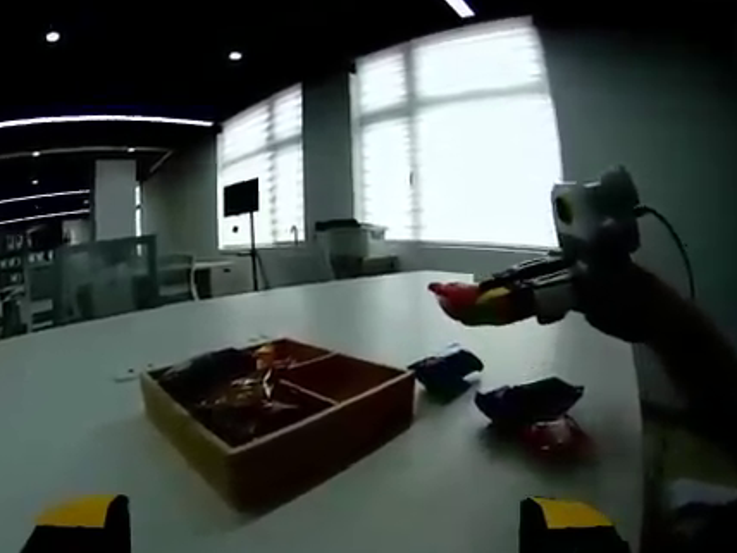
Estimate how far from the lens pixel (226, 200) is. Answer in m. Round it. Leave out the unit.
3.7
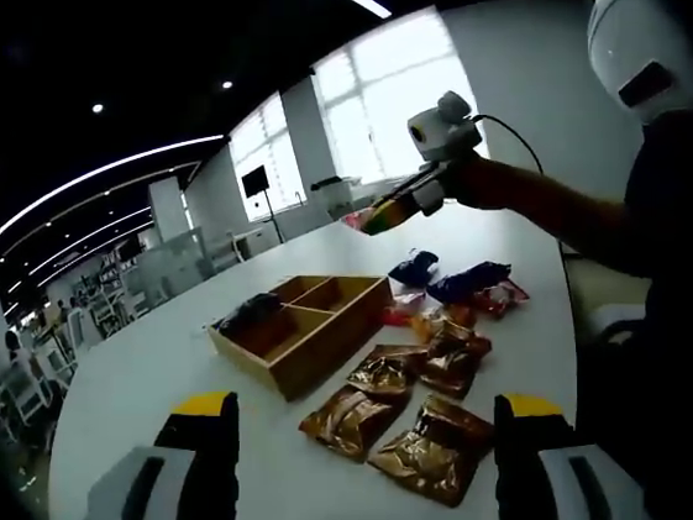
Estimate how far from the lens pixel (425, 364) is. Answer in m. Round it. Leave out the unit.
0.2
